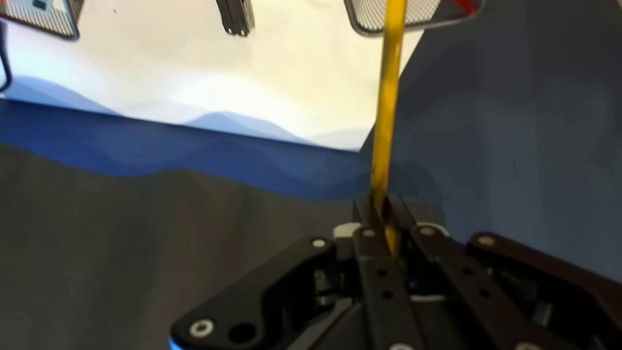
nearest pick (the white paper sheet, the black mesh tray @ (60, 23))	black mesh tray
